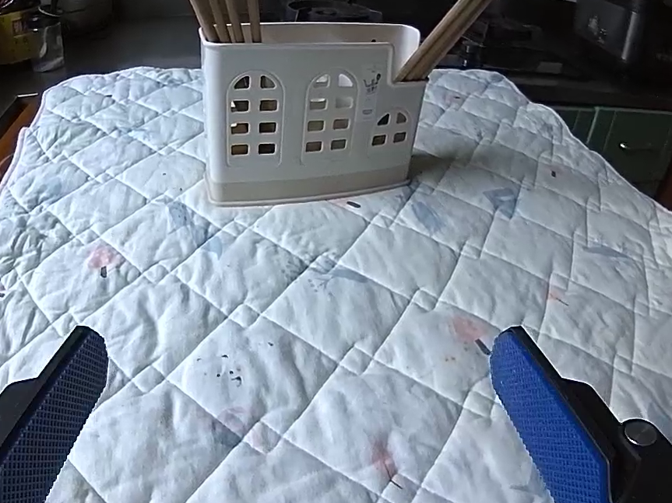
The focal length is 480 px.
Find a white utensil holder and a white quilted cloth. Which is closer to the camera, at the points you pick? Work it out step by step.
White utensil holder: at (304, 113), depth ≈ 37.7 cm
White quilted cloth: at (300, 463), depth ≈ 21.9 cm
Comparison: 21.9 < 37.7
Closer to the camera: white quilted cloth
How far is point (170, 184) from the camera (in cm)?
43.2
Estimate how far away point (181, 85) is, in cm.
64.5
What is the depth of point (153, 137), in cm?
51.0
